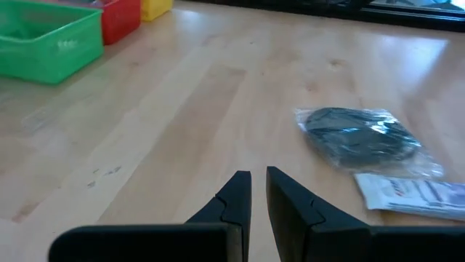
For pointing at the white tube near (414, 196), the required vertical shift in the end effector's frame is down.
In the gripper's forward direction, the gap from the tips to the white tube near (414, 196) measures 4.1 cm.
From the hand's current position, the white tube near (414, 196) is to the right.
